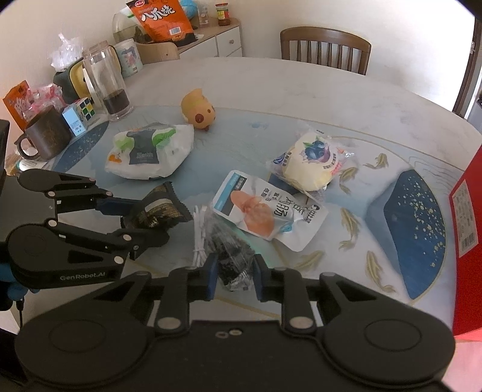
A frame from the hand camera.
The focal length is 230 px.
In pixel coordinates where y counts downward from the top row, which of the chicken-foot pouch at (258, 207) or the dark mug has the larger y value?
The chicken-foot pouch.
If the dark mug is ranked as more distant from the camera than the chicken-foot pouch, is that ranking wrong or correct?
Correct.
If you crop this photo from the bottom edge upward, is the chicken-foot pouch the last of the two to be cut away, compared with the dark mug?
No.
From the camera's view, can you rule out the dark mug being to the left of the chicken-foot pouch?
No.
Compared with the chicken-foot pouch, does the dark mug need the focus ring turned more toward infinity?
Yes.
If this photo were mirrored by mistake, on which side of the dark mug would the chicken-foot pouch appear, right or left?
Left.
